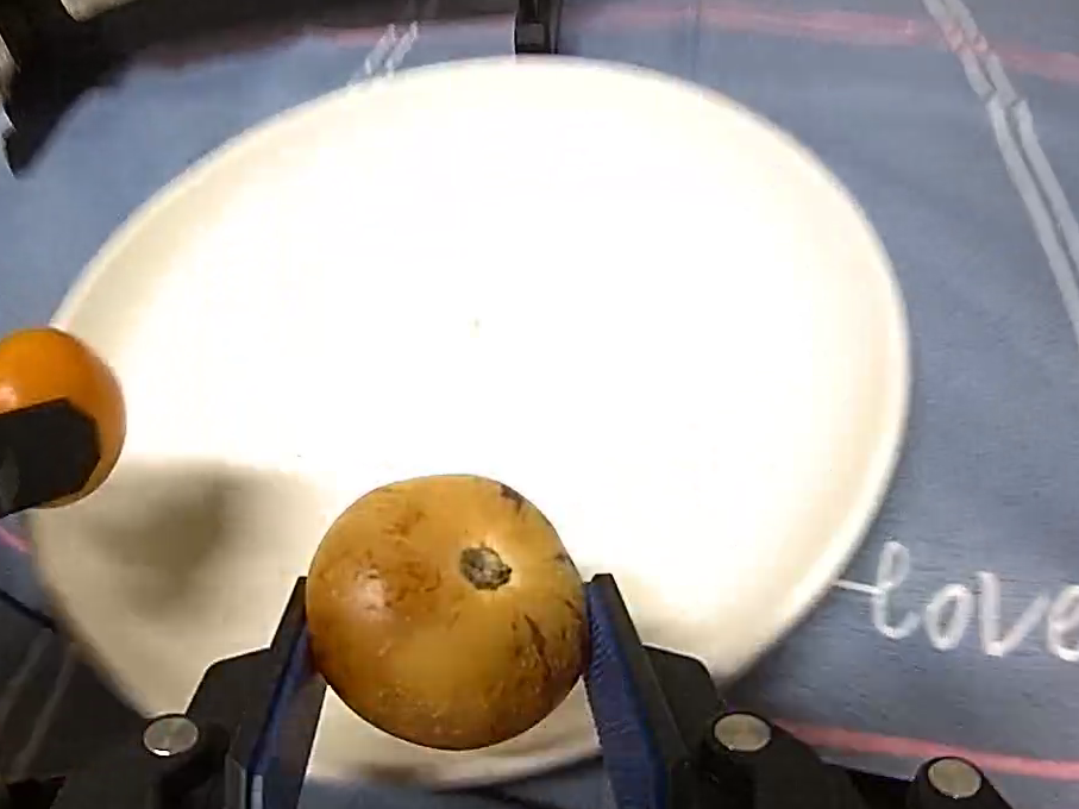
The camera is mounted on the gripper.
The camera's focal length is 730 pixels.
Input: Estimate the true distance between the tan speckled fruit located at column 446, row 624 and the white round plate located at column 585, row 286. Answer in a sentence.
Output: I'd say 0.149 metres.
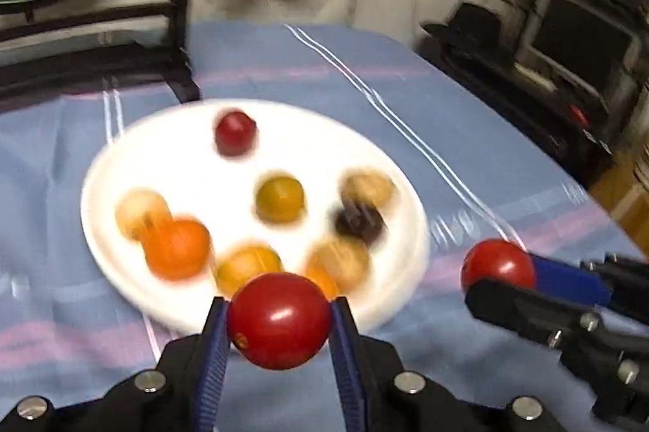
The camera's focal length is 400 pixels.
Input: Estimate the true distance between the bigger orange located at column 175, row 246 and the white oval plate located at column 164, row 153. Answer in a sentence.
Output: I'd say 0.129 metres.
